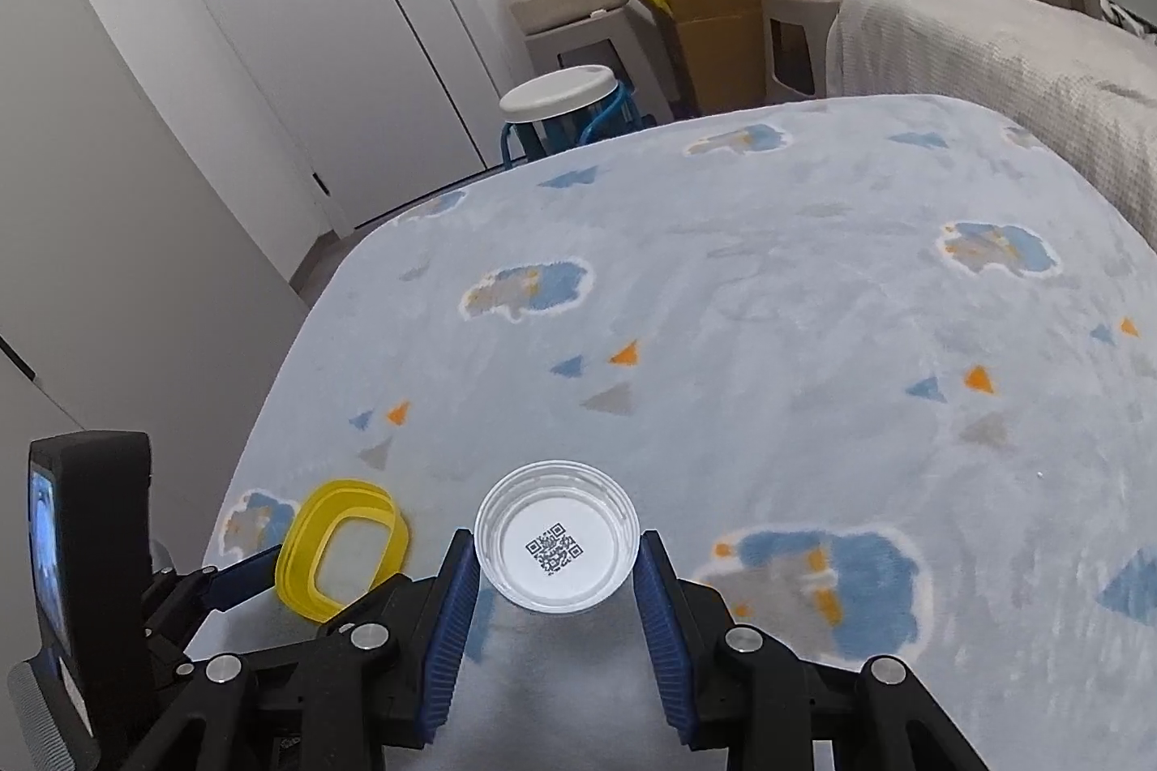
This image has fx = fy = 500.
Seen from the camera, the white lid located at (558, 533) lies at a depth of 125 millimeters.
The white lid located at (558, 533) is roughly 41 millimeters across.
